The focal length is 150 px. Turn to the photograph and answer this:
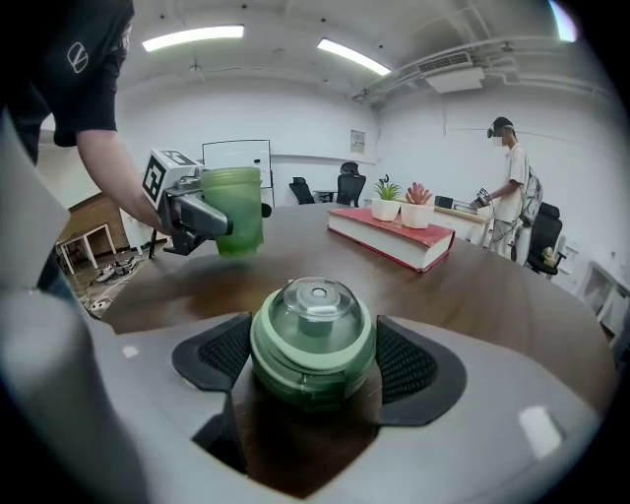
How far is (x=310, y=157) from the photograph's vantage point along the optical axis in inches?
121.48

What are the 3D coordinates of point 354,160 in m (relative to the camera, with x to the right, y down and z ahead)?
(1.052, -2.169, 3.435)

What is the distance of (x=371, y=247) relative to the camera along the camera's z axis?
291 mm

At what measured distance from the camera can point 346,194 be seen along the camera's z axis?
6.995 feet

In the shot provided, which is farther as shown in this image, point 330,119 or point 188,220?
point 330,119

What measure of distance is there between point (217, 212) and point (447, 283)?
0.323 metres

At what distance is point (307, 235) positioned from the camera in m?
0.363

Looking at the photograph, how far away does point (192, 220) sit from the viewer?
0.485 feet

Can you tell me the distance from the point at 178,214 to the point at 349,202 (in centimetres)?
227.6

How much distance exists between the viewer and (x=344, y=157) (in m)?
3.299

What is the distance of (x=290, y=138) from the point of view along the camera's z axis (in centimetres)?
271.9

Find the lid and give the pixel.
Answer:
(313, 341)

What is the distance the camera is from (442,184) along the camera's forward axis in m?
2.257

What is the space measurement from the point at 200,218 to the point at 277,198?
3239mm

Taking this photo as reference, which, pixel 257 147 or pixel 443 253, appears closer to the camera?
pixel 443 253

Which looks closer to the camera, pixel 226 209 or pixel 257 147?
pixel 226 209

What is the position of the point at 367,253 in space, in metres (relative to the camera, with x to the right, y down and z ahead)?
(0.102, 0.015, 0.272)

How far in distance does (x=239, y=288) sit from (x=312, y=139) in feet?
11.895
